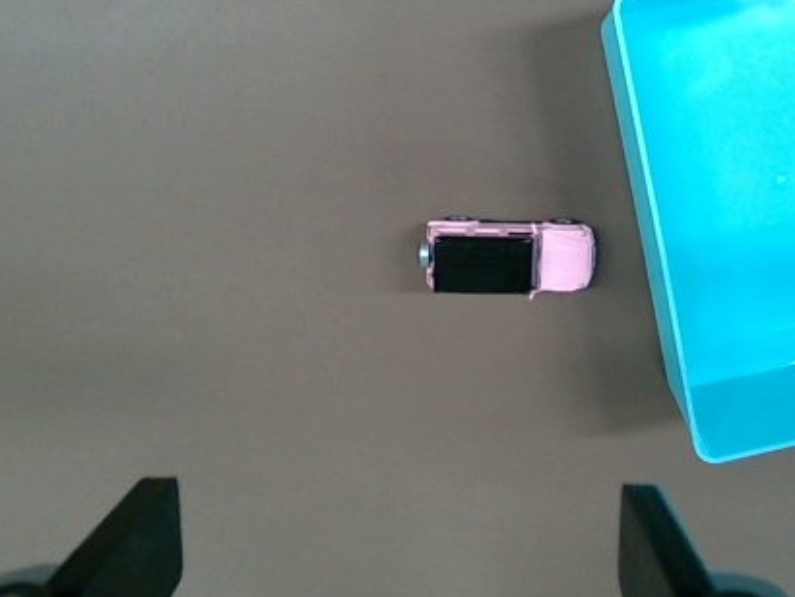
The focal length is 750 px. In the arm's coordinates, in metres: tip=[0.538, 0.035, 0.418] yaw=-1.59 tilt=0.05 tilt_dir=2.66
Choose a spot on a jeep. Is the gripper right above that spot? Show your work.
Jeep: pixel (507, 258)
Spot straight below the gripper: (448, 215)
Error right in the image ≈ 0.044 m
Error up in the image ≈ -0.026 m
Image right, in the arm's axes = (cos(yaw), sin(yaw)) = (cos(-1.59), sin(-1.59)) = (-0.019, -1.000)
Image up, in the arm's axes = (-sin(yaw), cos(yaw)) = (1.000, -0.019)
Move = error right × image right + error up × image up = 0.044 × (-0.019, -1.000) + (-0.026) × (1.000, -0.019) = (-0.027, -0.044) m
New position = tip + move = (0.538, 0.035) + (-0.027, -0.044) = (0.511, -0.009) m
Distance to move = √((-0.027)² + (-0.044)²) = 0.052 m
Lined up (within 0.02 m)? 0.052 ≥ 0.02, so no
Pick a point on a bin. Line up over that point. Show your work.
Bin: pixel (652, 241)
Spot straight below the gripper: (448, 215)
Error right in the image ≈ 0.142 m
Error up in the image ≈ -0.010 m
Image right, in the arm's axes = (cos(yaw), sin(yaw)) = (cos(-1.59), sin(-1.59)) = (-0.019, -1.000)
Image up, in the arm's axes = (-sin(yaw), cos(yaw)) = (1.000, -0.019)
Move = error right × image right + error up × image up = 0.142 × (-0.019, -1.000) + (-0.010) × (1.000, -0.019) = (-0.013, -0.142) m
New position = tip + move = (0.538, 0.035) + (-0.013, -0.142) = (0.525, -0.107) m
Distance to move = √((-0.013)² + (-0.142)²) = 0.143 m
Lined up before moving (within 0.02 m)? 0.143 ≥ 0.02, so no
